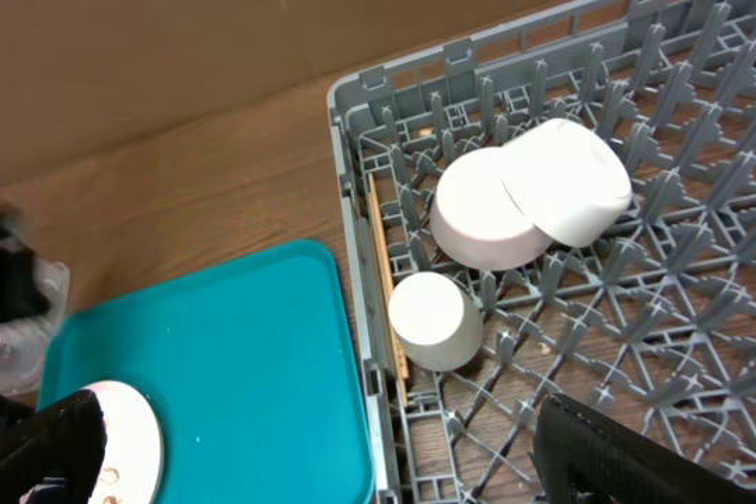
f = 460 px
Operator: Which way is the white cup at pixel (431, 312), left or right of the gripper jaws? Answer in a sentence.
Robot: The white cup at pixel (431, 312) is positioned to the gripper's right.
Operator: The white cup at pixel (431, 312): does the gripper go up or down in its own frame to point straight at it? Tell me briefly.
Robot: Go down.
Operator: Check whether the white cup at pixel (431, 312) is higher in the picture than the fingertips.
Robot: Yes.
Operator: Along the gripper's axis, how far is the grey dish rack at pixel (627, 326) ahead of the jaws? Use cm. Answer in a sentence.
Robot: Projected onto the approach axis, the distance from the fingertips to the grey dish rack at pixel (627, 326) comes to 24.5 cm.
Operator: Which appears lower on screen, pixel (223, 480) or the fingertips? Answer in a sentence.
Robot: Pixel (223, 480) is lower in the picture.
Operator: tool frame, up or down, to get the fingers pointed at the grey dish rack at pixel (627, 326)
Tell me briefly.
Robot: Shift down.
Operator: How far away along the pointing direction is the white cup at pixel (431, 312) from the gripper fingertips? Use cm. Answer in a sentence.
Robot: Measured along the approach axis, the fingertips are short of the white cup at pixel (431, 312) by 21.7 cm.
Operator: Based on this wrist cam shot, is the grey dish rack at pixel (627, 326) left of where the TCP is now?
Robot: no
